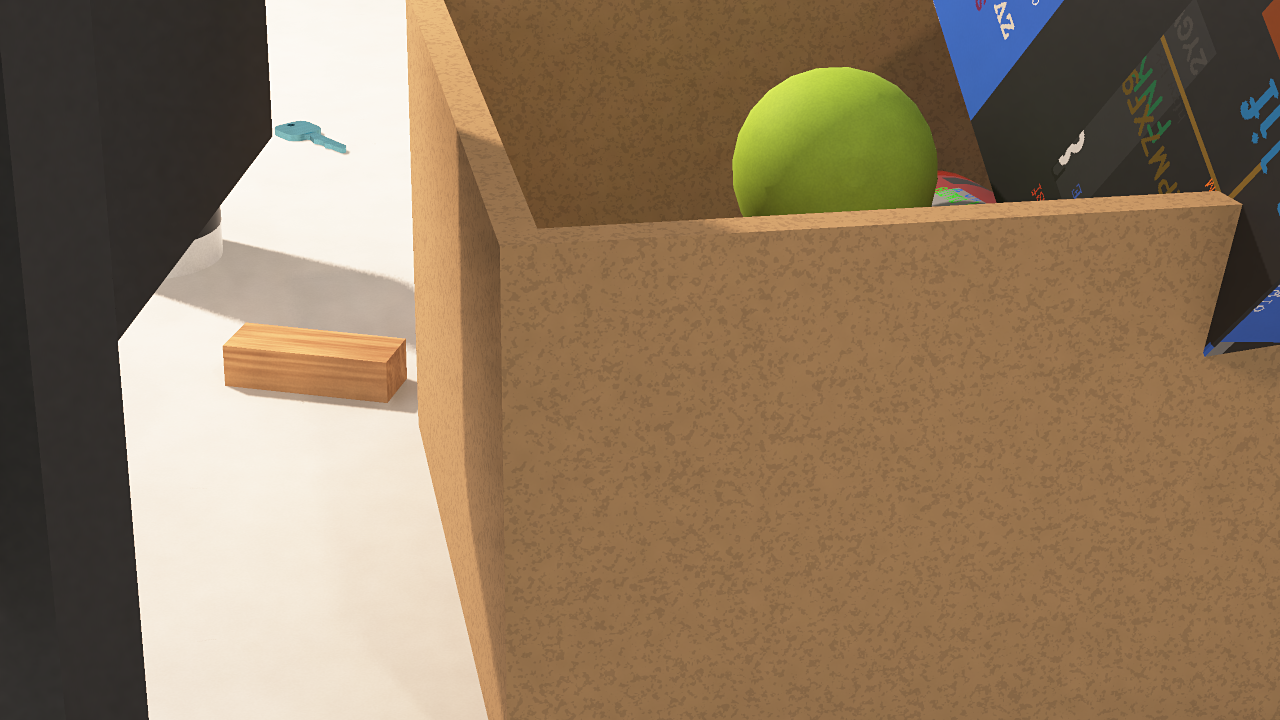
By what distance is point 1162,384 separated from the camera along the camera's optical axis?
0.693 m

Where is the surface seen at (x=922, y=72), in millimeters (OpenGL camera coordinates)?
(103, 105, -911)

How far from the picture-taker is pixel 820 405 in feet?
2.218

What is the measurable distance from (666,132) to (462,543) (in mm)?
189

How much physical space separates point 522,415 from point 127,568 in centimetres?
12.8

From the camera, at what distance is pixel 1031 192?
0.772 meters

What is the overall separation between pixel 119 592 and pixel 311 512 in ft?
1.007

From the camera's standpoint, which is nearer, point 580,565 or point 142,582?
point 580,565

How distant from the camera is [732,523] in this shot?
68.6cm

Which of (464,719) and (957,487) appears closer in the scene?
(957,487)

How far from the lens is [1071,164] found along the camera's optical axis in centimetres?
75.2

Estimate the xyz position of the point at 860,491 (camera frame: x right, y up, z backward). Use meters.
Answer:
(0.061, -0.036, -0.689)

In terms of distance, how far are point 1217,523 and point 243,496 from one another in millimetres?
352

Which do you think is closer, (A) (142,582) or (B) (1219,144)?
(B) (1219,144)

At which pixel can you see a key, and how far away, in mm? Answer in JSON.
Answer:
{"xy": [307, 133], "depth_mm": 1253}

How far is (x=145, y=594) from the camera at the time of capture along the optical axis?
32.28 inches

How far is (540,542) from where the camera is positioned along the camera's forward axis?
67.7 centimetres

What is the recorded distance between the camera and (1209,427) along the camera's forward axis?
701 millimetres
